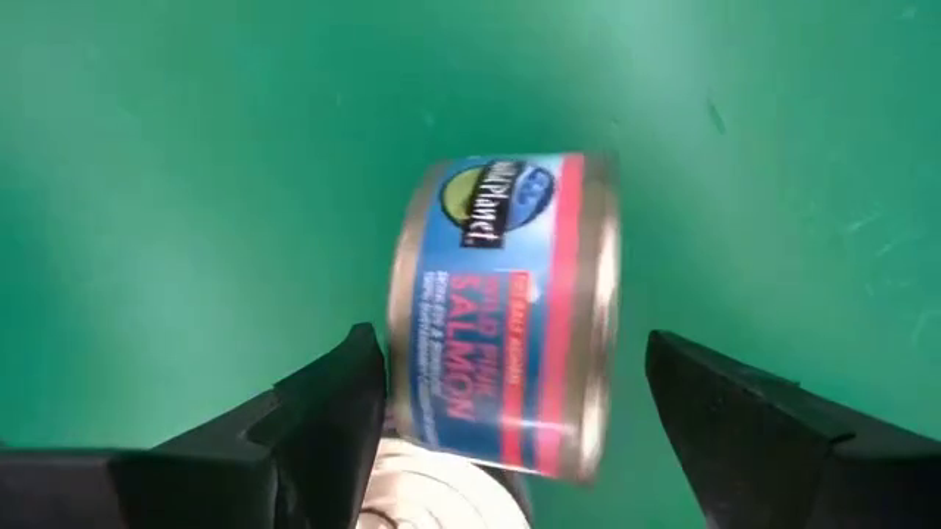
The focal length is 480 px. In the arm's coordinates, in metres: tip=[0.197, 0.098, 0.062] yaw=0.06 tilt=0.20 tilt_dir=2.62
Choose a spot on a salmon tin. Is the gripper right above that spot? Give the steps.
Salmon tin: pixel (507, 316)
Going straight down, the gripper lands at: (523, 347)
Error right in the picture ≈ -0.001 m
Error up in the picture ≈ 0.015 m
Picture right, in the arm's axes = (cos(yaw), sin(yaw)) = (cos(0.06), sin(0.06)) = (0.998, 0.060)
Picture up, in the arm's axes = (-sin(yaw), cos(yaw)) = (-0.060, 0.998)
Move = error right * picture right + error up * picture up = -0.001 * (0.998, 0.060) + 0.015 * (-0.060, 0.998) = (-0.002, 0.015) m
New position = tip + move = (0.197, 0.098) + (-0.002, 0.015) = (0.195, 0.113) m
Length of the move = sqrt((-0.002)^2 + 0.015^2) = 0.015 m
Lined up (within 0.02 m)? 0.015 < 0.02, so yes
